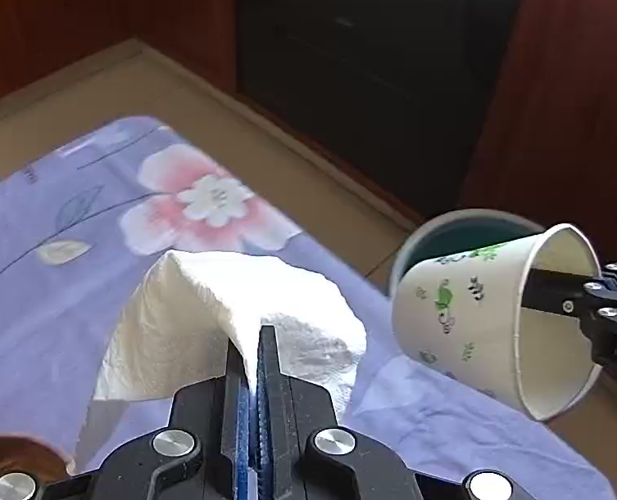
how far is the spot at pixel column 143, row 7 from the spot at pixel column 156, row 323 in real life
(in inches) 55.1 in
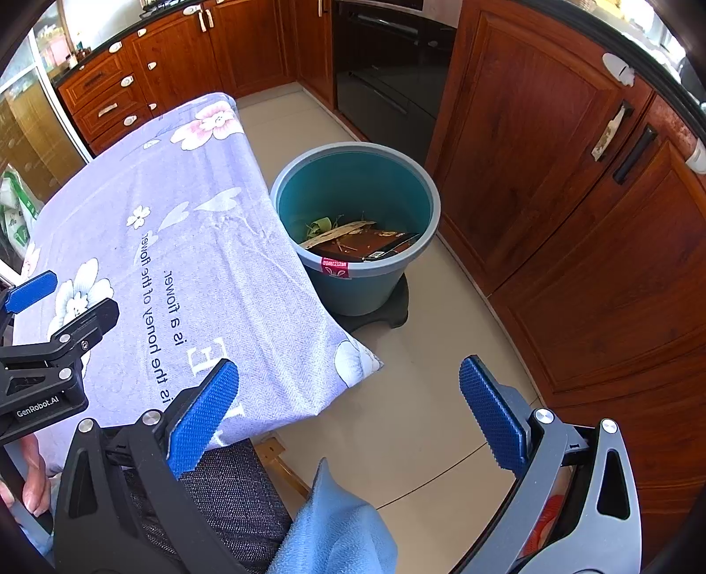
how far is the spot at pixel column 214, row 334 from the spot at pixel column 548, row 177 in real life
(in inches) 20.8 in
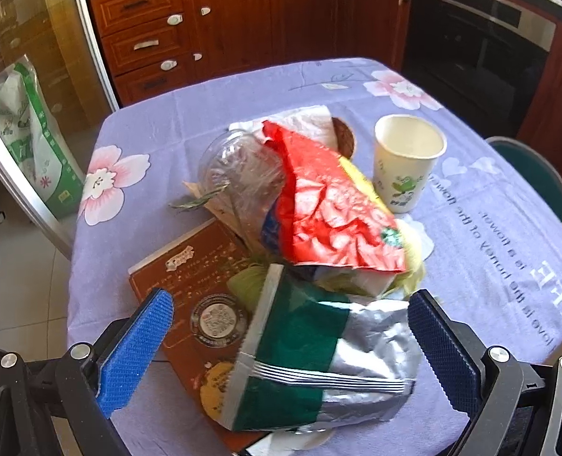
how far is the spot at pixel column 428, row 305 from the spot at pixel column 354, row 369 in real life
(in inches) 3.5 in
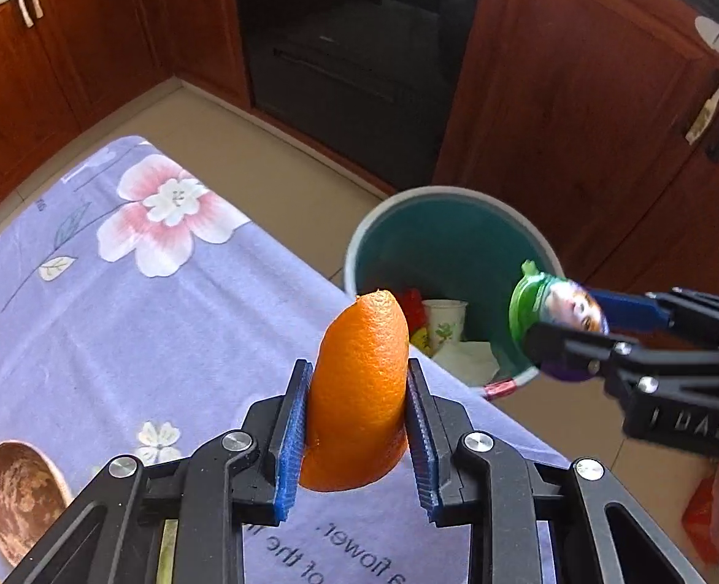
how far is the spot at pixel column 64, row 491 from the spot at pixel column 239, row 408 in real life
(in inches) 6.1 in
